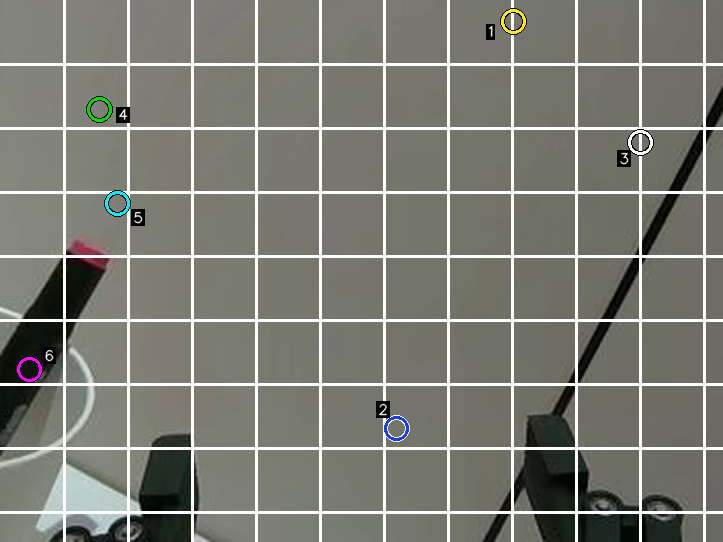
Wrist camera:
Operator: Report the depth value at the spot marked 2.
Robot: approximately 33.6 cm
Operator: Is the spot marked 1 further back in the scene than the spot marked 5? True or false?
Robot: false
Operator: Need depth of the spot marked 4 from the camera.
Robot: approximately 33.1 cm
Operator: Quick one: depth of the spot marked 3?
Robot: approximately 27.1 cm
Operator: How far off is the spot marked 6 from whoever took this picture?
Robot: approximately 26.8 cm
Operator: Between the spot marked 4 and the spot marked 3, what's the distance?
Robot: approximately 21.3 cm
